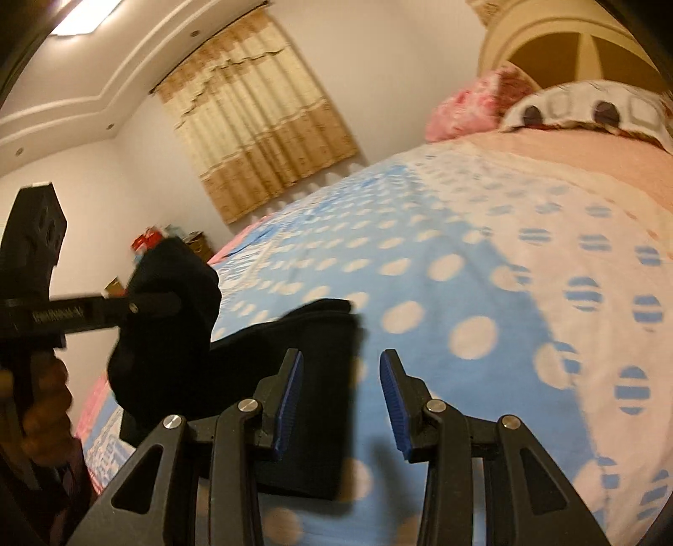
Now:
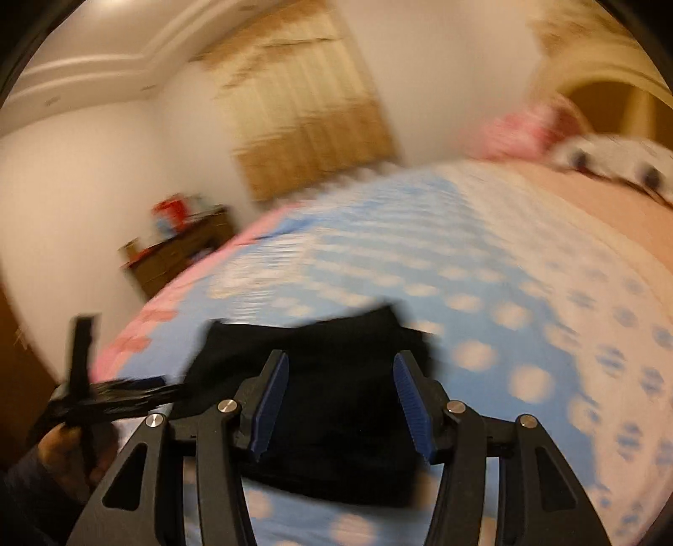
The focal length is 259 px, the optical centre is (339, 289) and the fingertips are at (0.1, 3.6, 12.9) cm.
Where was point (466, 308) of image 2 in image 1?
[400, 271]
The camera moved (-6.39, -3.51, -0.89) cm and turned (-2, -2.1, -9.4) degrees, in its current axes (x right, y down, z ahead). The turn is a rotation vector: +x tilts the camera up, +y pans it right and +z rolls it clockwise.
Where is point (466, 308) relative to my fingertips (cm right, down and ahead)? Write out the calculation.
In image 1: (400, 271)
Lens distortion: too large to triangulate
Depth by eye ≈ 24.9 cm
Right of the camera ≈ 13.4 cm
Down from the camera ≈ 2.0 cm
From the fingertips = (right, down, depth) - fingertips = (13.4, 2.0, 24.9) - (0.1, 3.6, 12.9) = (13.3, -1.6, 12.0) cm
Would the fingertips close on that exact spot? no
